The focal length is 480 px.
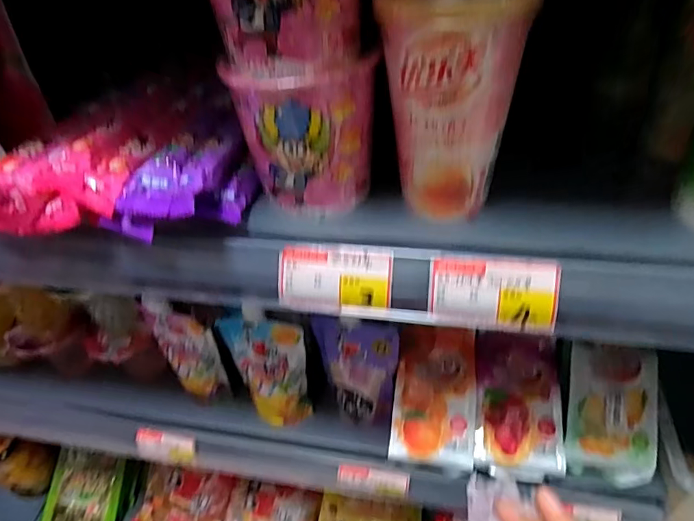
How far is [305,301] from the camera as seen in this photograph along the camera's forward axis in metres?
0.304

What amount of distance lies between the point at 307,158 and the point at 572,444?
0.358 metres

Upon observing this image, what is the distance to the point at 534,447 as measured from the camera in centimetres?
43.0

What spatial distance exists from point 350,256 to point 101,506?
75.7 centimetres

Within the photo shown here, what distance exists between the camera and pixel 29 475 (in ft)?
2.641

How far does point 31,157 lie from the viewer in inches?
12.12

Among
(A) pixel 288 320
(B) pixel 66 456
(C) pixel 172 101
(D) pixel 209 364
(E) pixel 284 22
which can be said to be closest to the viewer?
(E) pixel 284 22

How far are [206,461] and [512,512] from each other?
36.0 cm

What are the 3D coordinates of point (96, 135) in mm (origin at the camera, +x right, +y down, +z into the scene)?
(-162, -81, 308)

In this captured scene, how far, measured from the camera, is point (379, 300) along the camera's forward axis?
0.290m

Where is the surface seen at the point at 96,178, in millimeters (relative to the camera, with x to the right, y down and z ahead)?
(-152, -50, 289)

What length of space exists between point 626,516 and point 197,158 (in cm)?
48.3

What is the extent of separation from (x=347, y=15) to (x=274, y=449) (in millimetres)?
431

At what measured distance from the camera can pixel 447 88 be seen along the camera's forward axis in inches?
9.18

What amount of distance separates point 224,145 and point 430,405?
304 mm

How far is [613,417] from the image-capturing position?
0.429 m

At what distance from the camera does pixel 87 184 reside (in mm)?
286

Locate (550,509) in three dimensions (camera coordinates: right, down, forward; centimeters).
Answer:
(11.5, 14.1, 26.9)

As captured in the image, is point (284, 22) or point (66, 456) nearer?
point (284, 22)

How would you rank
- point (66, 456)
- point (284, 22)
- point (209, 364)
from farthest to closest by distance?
point (66, 456) → point (209, 364) → point (284, 22)

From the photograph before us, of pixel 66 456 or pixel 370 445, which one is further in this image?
pixel 66 456

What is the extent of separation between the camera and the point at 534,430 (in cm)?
43.5

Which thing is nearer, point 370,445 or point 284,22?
point 284,22
